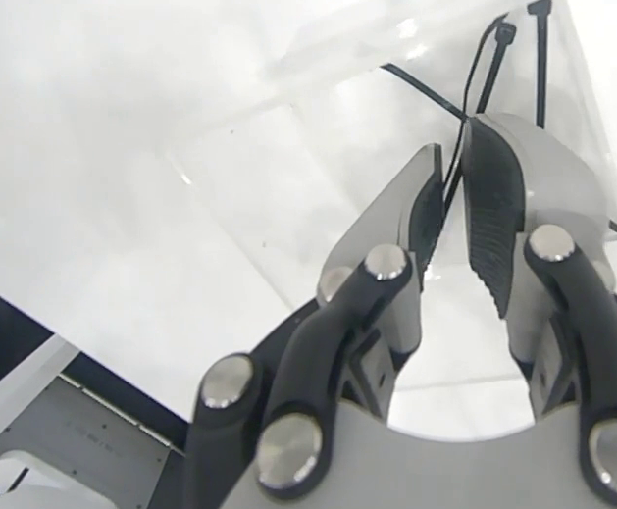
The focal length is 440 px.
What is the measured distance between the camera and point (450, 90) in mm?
110

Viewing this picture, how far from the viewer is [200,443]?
0.08 meters

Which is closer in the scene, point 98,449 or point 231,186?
point 231,186

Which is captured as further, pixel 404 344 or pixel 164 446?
pixel 164 446

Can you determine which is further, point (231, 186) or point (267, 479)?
point (231, 186)

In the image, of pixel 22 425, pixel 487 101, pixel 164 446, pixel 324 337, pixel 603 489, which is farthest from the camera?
pixel 164 446

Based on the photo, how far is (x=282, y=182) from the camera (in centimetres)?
16.1

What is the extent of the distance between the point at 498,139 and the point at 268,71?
0.242 ft

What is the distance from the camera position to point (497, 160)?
9.6cm

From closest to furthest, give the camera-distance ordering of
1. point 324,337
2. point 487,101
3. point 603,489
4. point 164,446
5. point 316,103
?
point 603,489, point 324,337, point 487,101, point 316,103, point 164,446

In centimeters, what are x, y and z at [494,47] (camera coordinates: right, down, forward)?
(4.5, -5.1, 9.6)

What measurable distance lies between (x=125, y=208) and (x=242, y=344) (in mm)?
80

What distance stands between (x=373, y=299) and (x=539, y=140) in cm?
5.3

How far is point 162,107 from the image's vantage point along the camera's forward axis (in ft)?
0.53

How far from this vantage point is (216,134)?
0.16 m

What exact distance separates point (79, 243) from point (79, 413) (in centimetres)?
51.4

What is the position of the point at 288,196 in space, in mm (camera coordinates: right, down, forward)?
(-6, -21, 164)

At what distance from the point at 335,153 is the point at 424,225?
0.166ft

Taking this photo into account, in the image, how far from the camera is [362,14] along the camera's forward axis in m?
0.11

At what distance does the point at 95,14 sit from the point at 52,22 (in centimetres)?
1.7

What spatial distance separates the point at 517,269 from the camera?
0.266 feet

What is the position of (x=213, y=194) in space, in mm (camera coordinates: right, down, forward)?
(-33, -24, 179)

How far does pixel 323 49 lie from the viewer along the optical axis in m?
0.12
